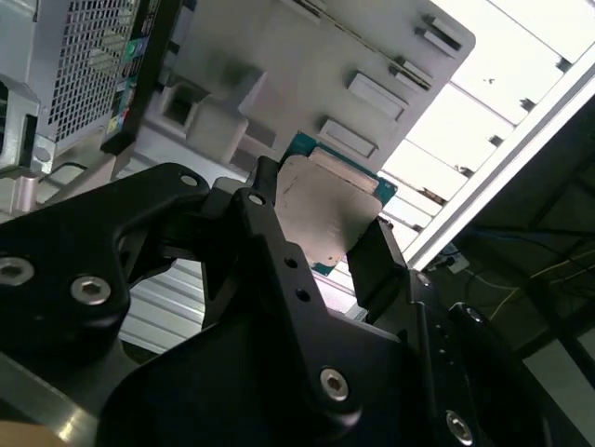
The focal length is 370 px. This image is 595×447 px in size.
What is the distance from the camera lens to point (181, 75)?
1.092 feet

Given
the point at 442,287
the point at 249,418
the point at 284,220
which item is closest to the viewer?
the point at 249,418

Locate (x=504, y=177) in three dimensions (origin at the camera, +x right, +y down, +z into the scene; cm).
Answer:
(21.3, -4.4, 37.3)

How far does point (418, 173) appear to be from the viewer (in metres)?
0.379

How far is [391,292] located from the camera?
4.89 inches

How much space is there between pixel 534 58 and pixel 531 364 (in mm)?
1814

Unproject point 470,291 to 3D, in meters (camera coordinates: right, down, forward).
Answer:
(0.709, 0.285, 1.487)

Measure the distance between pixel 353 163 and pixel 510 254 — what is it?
146.0 centimetres

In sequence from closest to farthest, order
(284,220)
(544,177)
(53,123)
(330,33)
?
(284,220)
(53,123)
(330,33)
(544,177)

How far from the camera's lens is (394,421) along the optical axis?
0.070 metres

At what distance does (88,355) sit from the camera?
2.36 inches

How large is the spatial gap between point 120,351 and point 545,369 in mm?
2029

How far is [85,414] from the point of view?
0.053 meters

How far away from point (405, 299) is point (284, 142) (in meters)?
0.272

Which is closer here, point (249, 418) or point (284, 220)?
point (249, 418)

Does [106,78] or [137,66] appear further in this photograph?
[137,66]

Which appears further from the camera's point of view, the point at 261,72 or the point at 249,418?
the point at 261,72

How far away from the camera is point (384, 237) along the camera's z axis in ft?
0.463

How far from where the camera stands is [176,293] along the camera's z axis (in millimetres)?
486

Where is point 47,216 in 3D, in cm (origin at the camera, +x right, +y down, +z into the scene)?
(-4.9, -0.1, 7.2)

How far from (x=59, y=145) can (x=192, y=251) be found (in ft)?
0.642

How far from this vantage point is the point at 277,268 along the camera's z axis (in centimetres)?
8.4

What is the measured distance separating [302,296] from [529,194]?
1.395 meters
